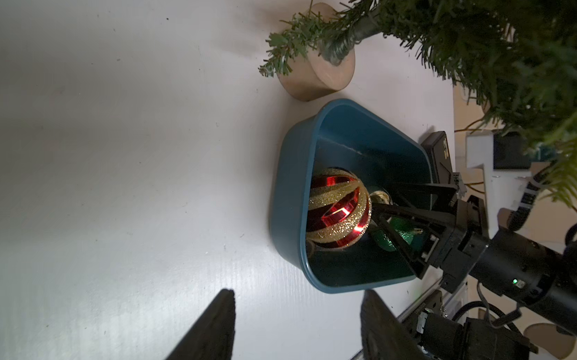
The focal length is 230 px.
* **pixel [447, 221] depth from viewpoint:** 0.221 meters
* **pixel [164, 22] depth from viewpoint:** 0.177 meters
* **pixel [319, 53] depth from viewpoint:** 0.210 meters
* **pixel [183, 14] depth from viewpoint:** 0.185 meters
